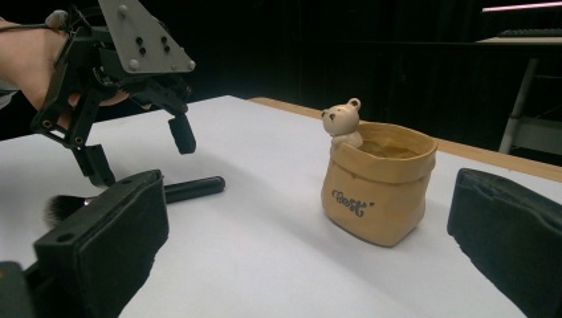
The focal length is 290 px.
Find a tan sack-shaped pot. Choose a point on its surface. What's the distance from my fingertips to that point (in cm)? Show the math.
Where the fingertips would meet: pixel (303, 175), depth ≈ 11.2 cm
Tan sack-shaped pot: pixel (378, 190), depth ≈ 20.4 cm
Ahead = object depth - fingertip depth = 20.4 - 11.2 = 9.2 cm
Right of the fingertips ≈ 6.0 cm
Down from the fingertips ≈ 1.6 cm
Distance = √(ahead² + right² + down²) = √(9.2² + 6.0² + 1.6²) = 11.1 cm
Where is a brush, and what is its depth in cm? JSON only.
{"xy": [195, 188], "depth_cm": 29.7}
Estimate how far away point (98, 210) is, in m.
0.065
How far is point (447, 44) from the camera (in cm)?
97.1
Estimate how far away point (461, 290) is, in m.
0.185
